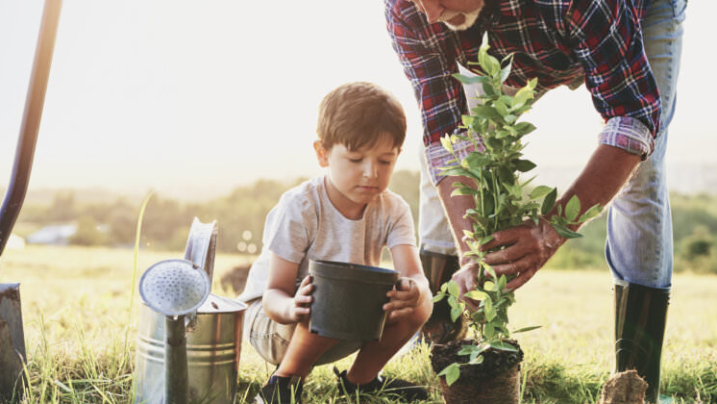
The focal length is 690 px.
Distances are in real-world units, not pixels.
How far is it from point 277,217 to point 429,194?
3.13 ft

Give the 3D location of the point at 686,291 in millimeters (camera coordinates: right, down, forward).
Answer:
(3275, 895, 6704)

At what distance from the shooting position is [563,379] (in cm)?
272

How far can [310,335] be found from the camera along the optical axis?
2194 millimetres

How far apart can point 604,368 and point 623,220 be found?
26.8 inches

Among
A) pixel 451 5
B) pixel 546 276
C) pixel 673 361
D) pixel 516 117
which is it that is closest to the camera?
pixel 516 117

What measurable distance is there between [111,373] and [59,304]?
1.76 m

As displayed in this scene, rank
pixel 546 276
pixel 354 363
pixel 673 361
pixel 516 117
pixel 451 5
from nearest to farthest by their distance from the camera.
pixel 516 117
pixel 451 5
pixel 354 363
pixel 673 361
pixel 546 276

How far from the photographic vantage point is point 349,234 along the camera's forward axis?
8.25ft

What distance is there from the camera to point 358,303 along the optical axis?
77.3 inches

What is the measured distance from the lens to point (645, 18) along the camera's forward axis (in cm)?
244

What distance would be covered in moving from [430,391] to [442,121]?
1003 mm

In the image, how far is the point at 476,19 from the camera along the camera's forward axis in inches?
89.7

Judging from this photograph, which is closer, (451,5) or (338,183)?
(451,5)

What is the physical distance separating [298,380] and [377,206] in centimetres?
70

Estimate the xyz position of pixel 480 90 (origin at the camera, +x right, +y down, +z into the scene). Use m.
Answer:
(0.49, -0.44, 2.76)

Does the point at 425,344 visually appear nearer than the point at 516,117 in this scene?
No

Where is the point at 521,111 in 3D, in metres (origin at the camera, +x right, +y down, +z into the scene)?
(0.40, -0.22, 1.70)

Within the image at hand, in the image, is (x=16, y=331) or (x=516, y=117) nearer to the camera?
(x=516, y=117)

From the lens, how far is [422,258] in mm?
3182

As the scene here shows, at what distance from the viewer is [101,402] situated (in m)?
2.31

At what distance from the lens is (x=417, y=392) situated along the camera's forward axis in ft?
8.23

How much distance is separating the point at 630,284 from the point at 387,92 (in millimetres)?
1128
